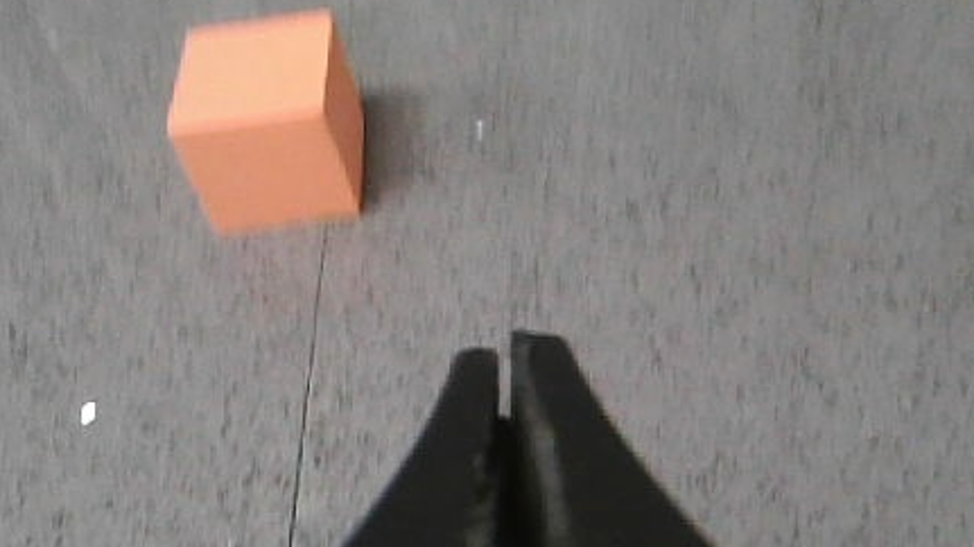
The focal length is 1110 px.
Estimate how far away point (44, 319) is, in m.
0.436
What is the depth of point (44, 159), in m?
0.504
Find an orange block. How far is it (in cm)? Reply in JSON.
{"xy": [265, 114], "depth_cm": 41.7}
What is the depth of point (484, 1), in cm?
54.9
